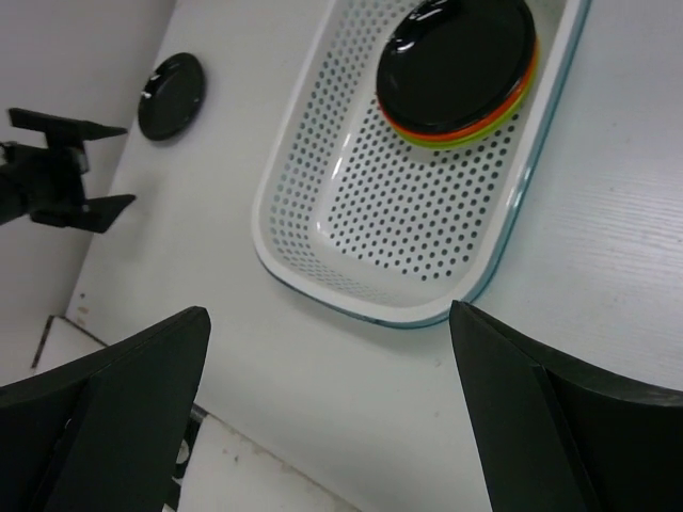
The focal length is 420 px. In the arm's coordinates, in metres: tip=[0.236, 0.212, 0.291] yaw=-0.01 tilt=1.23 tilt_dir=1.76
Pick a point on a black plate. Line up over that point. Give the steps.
Black plate: at (456, 58)
Spot straight below the gripper: (487, 357)
Error right in the image ~ 0.015 m, ignoring height (the point only appears left of the landing spot because of the viewpoint)
Error up in the image ~ 0.265 m
Image right, in the arm's axes = (cos(yaw), sin(yaw)) = (cos(-0.01), sin(-0.01)) = (1.000, -0.010)
Image up, in the arm's axes = (-sin(yaw), cos(yaw)) = (0.010, 1.000)
Move = error right * image right + error up * image up = 0.015 * (1.000, -0.010) + 0.265 * (0.010, 1.000) = (0.018, 0.265) m
New position = tip + move = (0.236, 0.212) + (0.018, 0.265) = (0.254, 0.477) m
Distance to move = sqrt(0.018**2 + 0.265**2) = 0.266 m
Lined up to begin with (within 0.02 m)? 0.266 >= 0.02, so no
